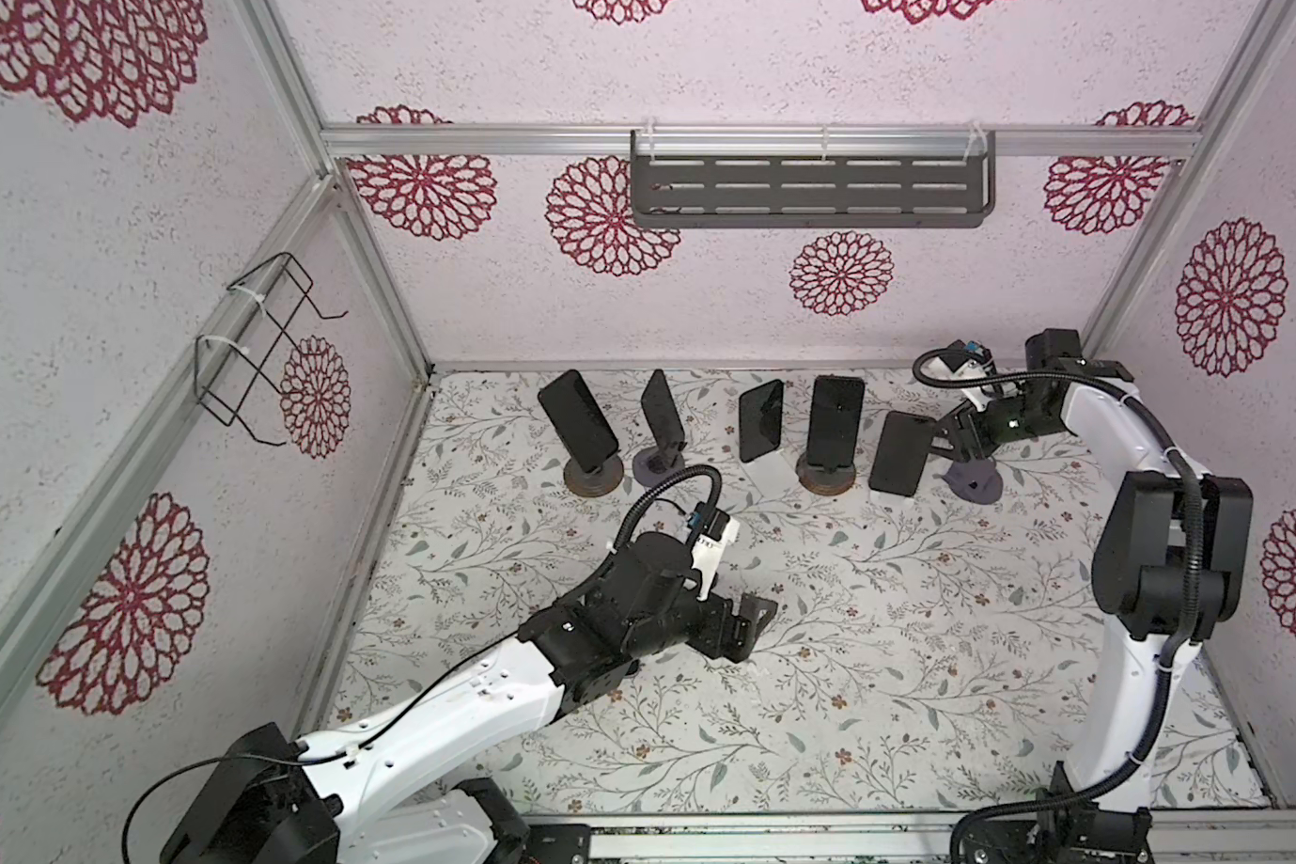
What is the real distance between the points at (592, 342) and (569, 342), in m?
0.040
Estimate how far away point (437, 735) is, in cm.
47.9
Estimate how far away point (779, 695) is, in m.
0.877
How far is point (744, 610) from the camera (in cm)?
71.3
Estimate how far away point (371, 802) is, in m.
0.445
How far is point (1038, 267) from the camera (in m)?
1.140
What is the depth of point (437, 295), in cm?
115.9
